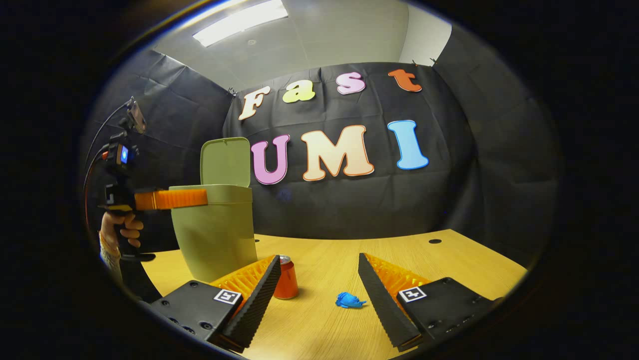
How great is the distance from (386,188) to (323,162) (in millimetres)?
355

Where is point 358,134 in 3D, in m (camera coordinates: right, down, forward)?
(0.198, -0.301, 0.775)

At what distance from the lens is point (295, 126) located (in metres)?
0.91

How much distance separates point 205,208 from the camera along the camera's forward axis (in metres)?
0.27

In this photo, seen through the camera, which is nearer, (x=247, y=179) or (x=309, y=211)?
(x=247, y=179)

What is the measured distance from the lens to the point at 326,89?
2.901 ft

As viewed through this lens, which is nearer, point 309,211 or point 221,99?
point 309,211

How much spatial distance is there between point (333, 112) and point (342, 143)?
0.790ft

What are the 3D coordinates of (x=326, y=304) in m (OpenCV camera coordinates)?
(0.013, 0.297, 0.251)

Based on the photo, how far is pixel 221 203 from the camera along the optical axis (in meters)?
0.29

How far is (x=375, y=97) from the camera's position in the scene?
0.76 metres

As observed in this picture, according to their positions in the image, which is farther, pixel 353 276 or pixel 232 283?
pixel 353 276

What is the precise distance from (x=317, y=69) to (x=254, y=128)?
744 mm

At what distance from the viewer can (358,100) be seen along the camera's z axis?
0.80 m

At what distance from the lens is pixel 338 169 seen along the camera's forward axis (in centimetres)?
79.4

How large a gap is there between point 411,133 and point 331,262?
2.530 ft

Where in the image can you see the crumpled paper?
[350, 301]

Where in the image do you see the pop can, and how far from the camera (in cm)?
[286,278], 26.4 cm

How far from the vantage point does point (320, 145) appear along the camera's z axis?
0.84 meters
